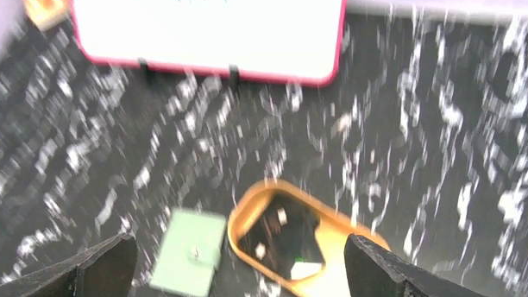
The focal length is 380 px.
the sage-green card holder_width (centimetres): 8.2
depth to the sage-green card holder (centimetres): 47.5
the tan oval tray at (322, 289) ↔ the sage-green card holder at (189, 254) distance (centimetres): 17.0
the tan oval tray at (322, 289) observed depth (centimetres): 44.2
